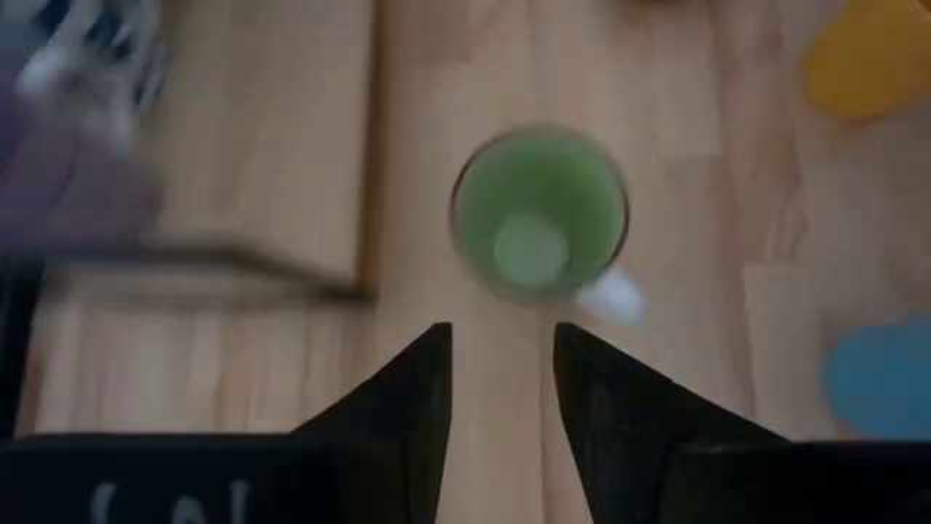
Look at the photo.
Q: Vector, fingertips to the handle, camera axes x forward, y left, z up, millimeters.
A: 211, -88, -2
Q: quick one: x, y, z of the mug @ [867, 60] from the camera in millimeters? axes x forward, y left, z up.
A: 279, -238, 123
